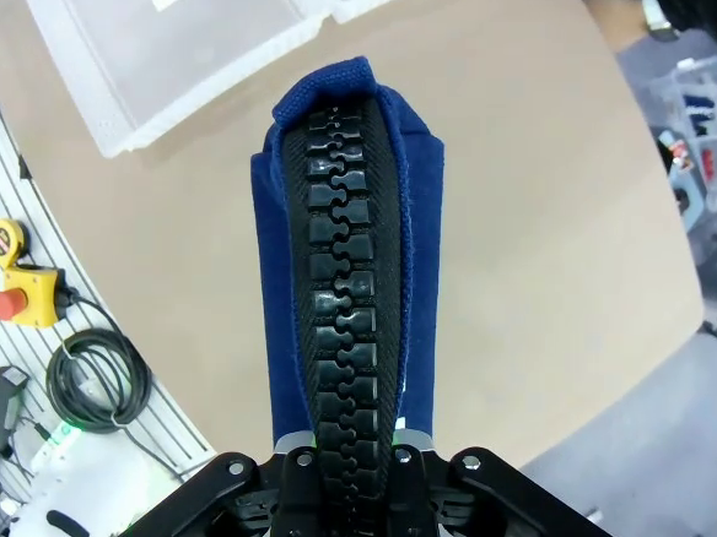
Q1. Looking at this photo, what's the depth of the surface at 404,49 (cm)?
A1. 38.2 cm

Q2. Say the depth of the surface at 600,282. Give it in cm.
A2. 44.2 cm

Q3. How far from the camera would you say the surface at 492,489 is (cm)?
A3. 10.1 cm

Q4. In this photo, does the surface at 499,408 lie less than 19 cm from the point the shot was taken from? Yes or no?
A4. no

